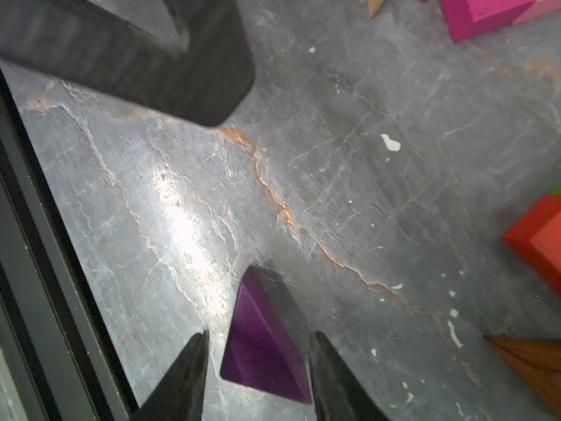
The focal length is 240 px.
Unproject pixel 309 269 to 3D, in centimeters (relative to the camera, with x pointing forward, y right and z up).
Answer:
(13.0, 1.5, -3.0)

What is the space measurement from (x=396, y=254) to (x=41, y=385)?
0.701 feet

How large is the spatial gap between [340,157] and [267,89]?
0.179ft

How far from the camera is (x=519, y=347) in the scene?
0.393 feet

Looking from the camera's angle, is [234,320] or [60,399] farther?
[60,399]

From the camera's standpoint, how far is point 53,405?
124mm

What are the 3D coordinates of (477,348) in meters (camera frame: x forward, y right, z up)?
(0.131, 0.100, -0.066)

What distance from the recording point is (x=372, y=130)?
0.133 metres

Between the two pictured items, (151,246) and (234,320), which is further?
(151,246)

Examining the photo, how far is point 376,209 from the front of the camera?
0.132 meters

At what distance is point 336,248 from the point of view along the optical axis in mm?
131

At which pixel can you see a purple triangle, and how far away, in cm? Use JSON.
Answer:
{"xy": [262, 357], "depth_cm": 10.0}

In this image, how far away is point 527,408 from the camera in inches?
5.13

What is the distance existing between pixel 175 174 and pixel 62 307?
10.0cm

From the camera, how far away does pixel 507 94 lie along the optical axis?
0.134 m

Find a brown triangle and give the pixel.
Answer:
(548, 365)

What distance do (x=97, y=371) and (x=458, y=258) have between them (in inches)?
8.14

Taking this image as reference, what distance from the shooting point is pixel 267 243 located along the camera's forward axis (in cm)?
13.0
